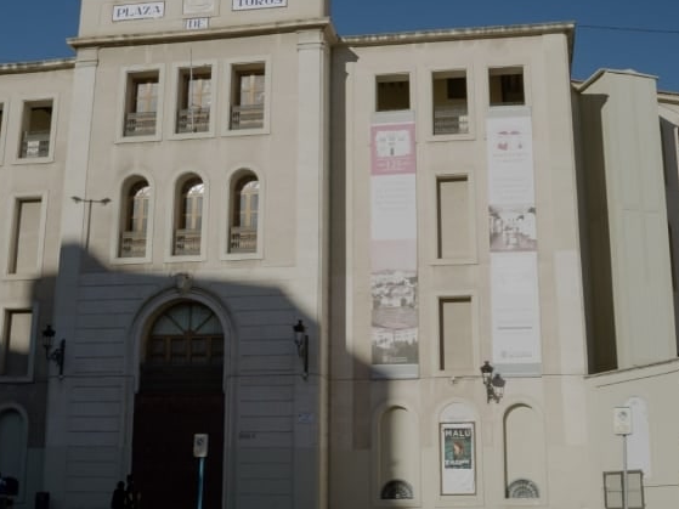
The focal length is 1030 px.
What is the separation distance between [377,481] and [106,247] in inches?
394

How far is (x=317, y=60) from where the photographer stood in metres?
29.2

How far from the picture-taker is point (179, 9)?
30.7 meters

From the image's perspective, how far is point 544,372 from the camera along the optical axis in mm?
27067

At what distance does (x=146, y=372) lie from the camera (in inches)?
1125

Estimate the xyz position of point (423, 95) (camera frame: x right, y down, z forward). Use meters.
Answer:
(2.40, -4.56, 29.51)

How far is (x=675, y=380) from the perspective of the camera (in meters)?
22.9

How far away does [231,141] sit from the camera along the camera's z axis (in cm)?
2938

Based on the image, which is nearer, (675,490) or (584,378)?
(675,490)

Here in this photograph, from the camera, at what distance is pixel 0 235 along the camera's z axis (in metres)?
31.2

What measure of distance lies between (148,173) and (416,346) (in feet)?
29.8

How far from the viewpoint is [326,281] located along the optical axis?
2834 centimetres

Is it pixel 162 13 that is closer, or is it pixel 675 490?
pixel 675 490

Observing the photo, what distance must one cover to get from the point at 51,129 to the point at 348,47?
31.2 ft

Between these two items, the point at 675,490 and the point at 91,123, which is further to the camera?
the point at 91,123

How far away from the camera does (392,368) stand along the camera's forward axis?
27.9m

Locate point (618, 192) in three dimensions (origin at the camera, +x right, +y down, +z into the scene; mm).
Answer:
(8043, -1785, 29605)

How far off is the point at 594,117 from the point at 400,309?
890cm

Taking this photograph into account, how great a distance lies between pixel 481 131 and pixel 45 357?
45.9ft

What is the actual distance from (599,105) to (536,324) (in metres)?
7.85

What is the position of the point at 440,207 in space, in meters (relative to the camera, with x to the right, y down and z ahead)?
(2.84, -1.33, 29.03)
